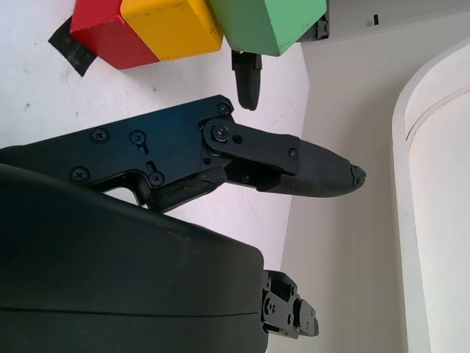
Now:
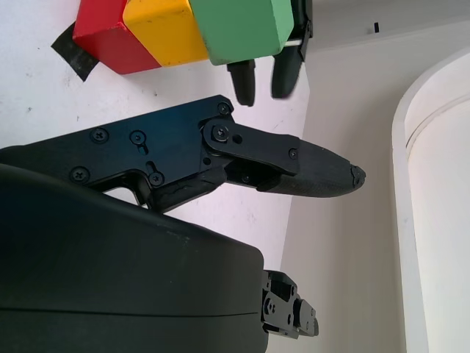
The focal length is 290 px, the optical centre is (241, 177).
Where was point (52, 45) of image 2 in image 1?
[49, 40]
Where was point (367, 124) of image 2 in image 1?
[367, 118]
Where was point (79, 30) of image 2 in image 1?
[76, 24]
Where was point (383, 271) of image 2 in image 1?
[384, 264]
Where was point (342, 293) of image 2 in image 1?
[343, 286]
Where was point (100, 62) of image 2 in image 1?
[98, 56]
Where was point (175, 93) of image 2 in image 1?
[174, 87]
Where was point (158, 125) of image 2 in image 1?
on the gripper
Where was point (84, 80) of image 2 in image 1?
[82, 75]
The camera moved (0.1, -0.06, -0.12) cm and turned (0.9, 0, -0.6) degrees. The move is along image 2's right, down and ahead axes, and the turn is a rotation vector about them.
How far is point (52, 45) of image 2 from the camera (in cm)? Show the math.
Match in image 1: (49, 40)
Lens distortion: small
Corrected for the turn = (49, 40) rotated by (-0.9, 0, 0.6) degrees = (52, 44)
Disparity in y = 44 − 45 = -1 px, too small to triangulate
Depth ≈ 18.8 cm
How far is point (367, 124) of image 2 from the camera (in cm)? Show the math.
Match in image 1: (367, 118)
Lens distortion: small
Corrected for the turn = (367, 118) rotated by (-0.9, 0, 0.6) degrees = (367, 124)
Disparity in x = 367 − 367 = 0 px, too small to triangulate
Depth ≈ 70.6 cm
